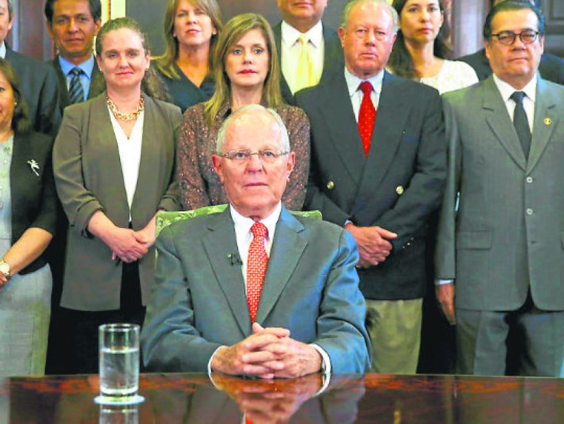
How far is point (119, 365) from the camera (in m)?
2.016
